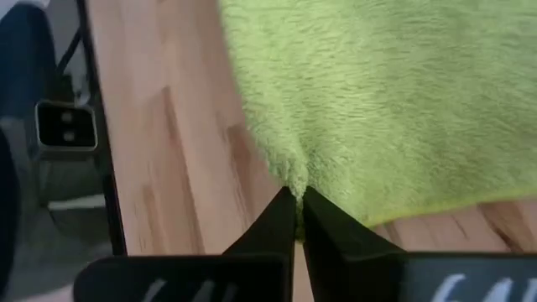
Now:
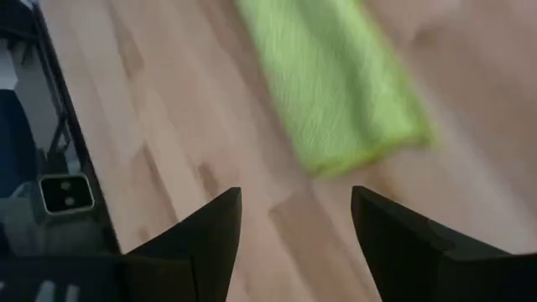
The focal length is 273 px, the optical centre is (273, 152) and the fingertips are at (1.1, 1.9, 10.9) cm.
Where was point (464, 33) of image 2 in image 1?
out of view
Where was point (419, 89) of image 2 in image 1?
out of view
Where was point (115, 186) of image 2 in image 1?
[124, 125]
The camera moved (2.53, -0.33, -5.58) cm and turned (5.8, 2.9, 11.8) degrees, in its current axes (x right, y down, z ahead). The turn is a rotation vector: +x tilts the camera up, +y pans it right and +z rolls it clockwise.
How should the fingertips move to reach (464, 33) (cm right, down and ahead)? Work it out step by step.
Same point in image 1: out of view, so can't triangulate
Estimated depth ≈ 14.9 cm
Right of the camera ≈ 10.6 cm
Down from the camera ≈ -6.6 cm
From the fingertips = (right, down, depth) - fingertips = (10.6, -6.6, 14.9) - (1.1, 1.9, 10.9) = (9.5, -8.5, 4.0) cm
Between the fingers? no
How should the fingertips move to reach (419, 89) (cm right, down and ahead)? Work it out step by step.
Same point in image 1: out of view, so can't triangulate
Estimated depth ≈ 15.9 cm
Right of the camera = (x - centre x) · depth / focal length = (419 - 273) · 15.9 / 273 = 8.5 cm
Down from the camera = (y - centre y) · depth / focal length = (89 - 152) · 15.9 / 273 = -3.7 cm
From the fingertips = (right, down, depth) - fingertips = (8.5, -3.7, 15.9) - (1.1, 1.9, 10.9) = (7.4, -5.6, 5.0) cm
Between the fingers? no
